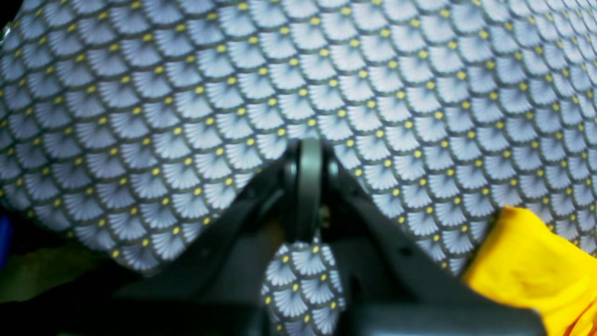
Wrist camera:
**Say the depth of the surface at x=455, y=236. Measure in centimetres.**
24.1

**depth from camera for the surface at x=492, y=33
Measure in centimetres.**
23.7

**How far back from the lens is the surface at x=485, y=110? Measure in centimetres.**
23.8

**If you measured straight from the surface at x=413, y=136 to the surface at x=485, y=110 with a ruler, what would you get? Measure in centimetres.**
7.5

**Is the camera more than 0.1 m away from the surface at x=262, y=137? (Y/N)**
Y.

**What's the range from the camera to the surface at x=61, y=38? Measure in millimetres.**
216

